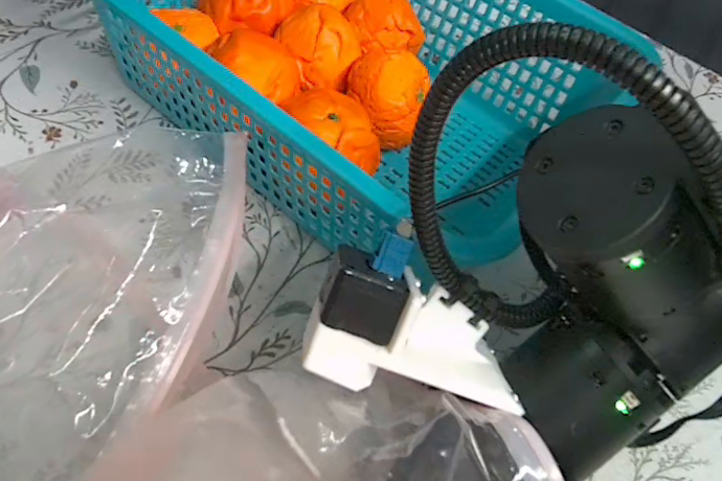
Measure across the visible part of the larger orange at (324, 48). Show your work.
Real size ≈ 5.8 cm
Edge pixels: (302, 7), (342, 80)
Apparent size = √((342 − 302)² + (80 − 7)²) = 83 px
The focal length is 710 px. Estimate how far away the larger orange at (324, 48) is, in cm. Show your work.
Depth = focal length × real size ÷ apparent size = 710 × 5.8 ÷ 83 = 49.6 cm
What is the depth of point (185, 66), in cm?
40.6
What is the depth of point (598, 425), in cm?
26.9
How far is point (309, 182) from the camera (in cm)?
41.3
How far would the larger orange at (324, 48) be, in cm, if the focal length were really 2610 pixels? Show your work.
Depth = focal length × real size ÷ apparent size = 2610 × 5.8 ÷ 83 = 182.4 cm
